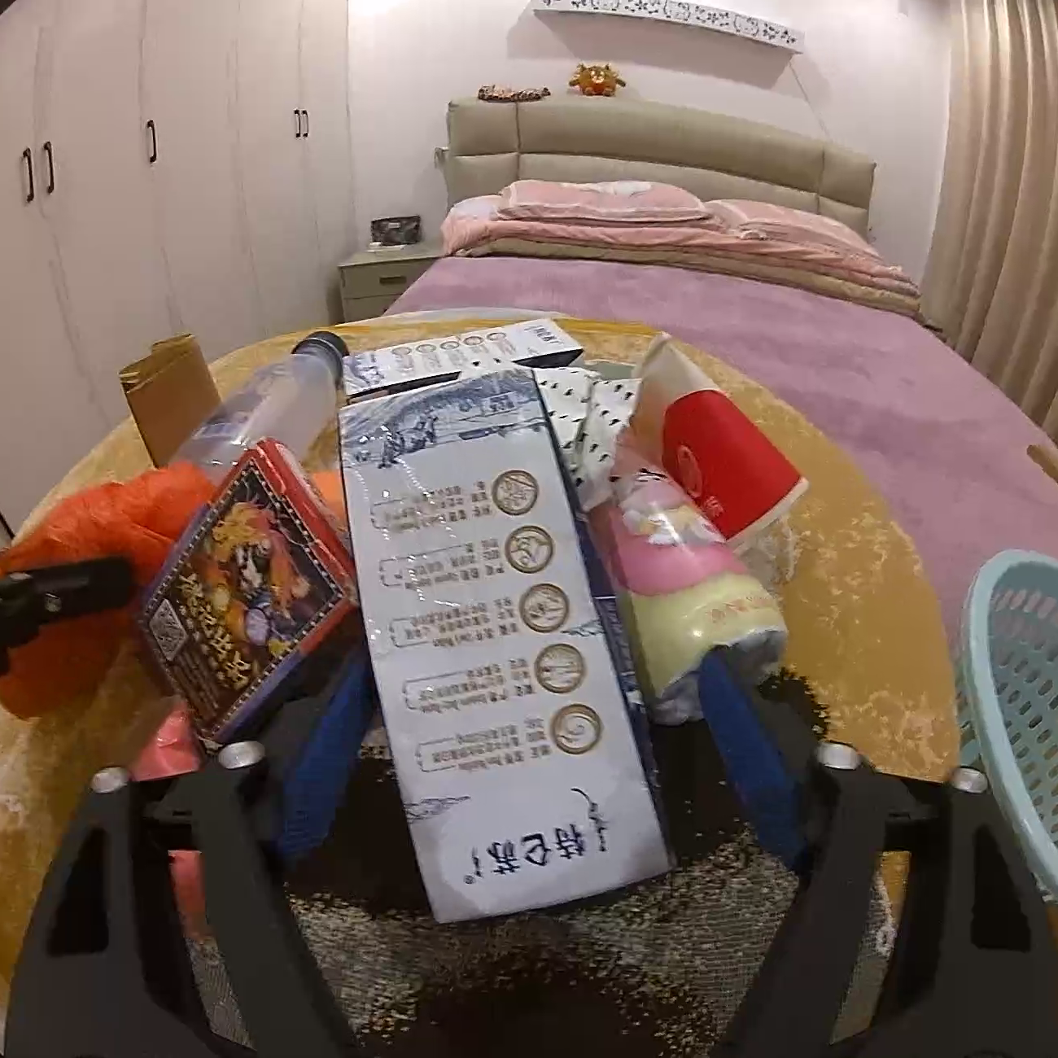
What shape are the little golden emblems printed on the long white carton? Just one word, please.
Round
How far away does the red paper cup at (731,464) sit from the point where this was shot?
15.8 cm
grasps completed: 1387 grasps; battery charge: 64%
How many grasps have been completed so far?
1387 grasps have been completed.
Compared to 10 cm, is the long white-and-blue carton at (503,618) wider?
no
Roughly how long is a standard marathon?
About 42 kilometres
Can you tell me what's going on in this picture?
A two-jawed gripper is reaching over a cluttered table of cartons, packs and a paper cup in a bedroom, with a made-up bed and white wardrobes behind.
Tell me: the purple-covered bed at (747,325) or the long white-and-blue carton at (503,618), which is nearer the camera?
the long white-and-blue carton
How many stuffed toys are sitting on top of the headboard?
There is one orange-brown stuffed toy up there.
